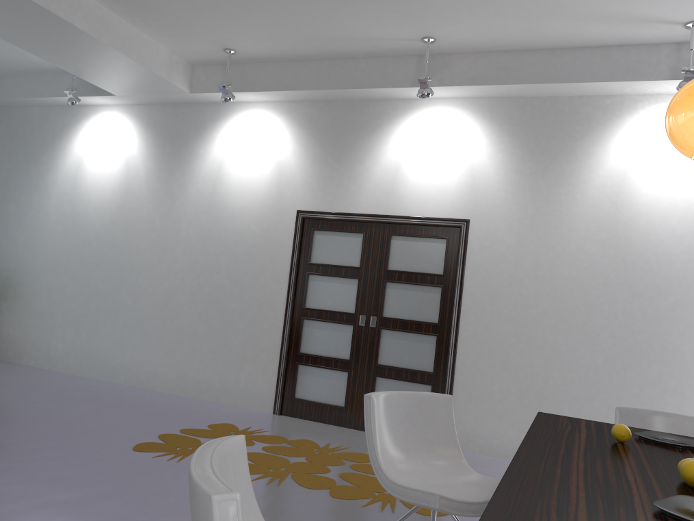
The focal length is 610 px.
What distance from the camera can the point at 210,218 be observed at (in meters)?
6.56

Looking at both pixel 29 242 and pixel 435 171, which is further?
pixel 29 242

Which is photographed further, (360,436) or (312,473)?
(360,436)

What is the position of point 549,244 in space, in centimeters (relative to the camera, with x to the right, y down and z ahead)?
(175, -14, 526)

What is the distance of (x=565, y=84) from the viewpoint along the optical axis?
508cm

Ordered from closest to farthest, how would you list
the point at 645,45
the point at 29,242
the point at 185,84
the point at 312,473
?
1. the point at 312,473
2. the point at 645,45
3. the point at 185,84
4. the point at 29,242

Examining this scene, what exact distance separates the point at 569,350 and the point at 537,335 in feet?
0.93

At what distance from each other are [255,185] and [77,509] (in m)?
3.92

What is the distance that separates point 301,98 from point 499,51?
6.61 feet

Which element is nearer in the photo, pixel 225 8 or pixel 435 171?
pixel 225 8

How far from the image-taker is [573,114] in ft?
17.4

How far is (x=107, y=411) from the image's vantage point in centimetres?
534

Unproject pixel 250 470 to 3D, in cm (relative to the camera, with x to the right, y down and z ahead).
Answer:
(-65, 141, 406)

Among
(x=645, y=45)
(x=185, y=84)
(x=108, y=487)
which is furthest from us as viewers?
(x=185, y=84)

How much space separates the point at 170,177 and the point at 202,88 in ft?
3.52

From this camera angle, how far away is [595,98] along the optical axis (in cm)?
524

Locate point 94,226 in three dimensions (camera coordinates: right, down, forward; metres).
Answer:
(-2.98, -0.39, 7.14)

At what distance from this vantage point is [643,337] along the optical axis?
492 centimetres

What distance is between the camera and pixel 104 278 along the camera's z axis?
7.00m

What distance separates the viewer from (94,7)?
518 cm

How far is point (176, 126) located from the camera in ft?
22.5

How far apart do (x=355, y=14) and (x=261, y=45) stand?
121 cm

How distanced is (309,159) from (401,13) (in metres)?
1.86
